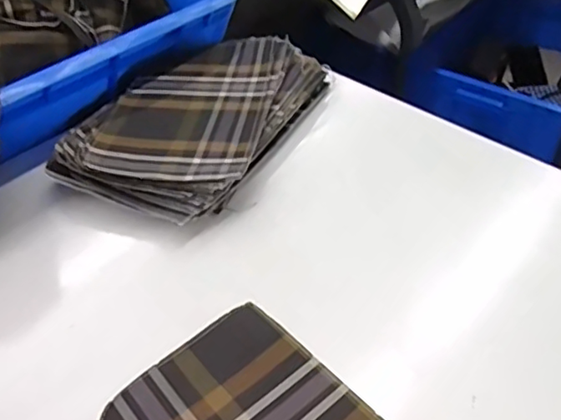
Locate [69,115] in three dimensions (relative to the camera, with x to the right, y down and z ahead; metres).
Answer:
(-0.221, -0.099, 0.621)

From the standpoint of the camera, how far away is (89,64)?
1.888ft

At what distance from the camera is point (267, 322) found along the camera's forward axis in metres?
0.432

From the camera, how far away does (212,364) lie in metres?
0.408

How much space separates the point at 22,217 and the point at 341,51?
1.043 m

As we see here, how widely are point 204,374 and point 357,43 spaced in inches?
45.15

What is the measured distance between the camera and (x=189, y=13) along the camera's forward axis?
0.644m

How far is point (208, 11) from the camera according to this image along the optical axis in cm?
66.2

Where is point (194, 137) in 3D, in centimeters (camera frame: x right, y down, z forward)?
(-8.0, -6.8, 55.1)

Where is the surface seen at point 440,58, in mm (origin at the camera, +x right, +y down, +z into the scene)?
(341, -323, 1262)

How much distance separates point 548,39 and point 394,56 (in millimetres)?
439

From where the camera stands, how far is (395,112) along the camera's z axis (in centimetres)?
65.6

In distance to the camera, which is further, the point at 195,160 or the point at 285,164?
the point at 285,164

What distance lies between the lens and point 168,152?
0.533 metres

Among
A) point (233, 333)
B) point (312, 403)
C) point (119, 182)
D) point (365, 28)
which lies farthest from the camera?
point (365, 28)

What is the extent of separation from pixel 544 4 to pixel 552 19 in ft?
0.142

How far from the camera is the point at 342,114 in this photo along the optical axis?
641mm

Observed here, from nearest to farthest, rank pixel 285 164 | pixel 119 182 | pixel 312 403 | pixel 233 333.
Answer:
pixel 312 403 < pixel 233 333 < pixel 119 182 < pixel 285 164

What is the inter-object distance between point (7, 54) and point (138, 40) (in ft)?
0.485

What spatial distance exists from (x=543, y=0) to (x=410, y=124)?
1.041 m

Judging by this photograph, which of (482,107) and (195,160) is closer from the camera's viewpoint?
(195,160)

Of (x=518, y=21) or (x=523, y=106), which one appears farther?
(x=518, y=21)

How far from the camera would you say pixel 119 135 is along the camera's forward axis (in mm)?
554
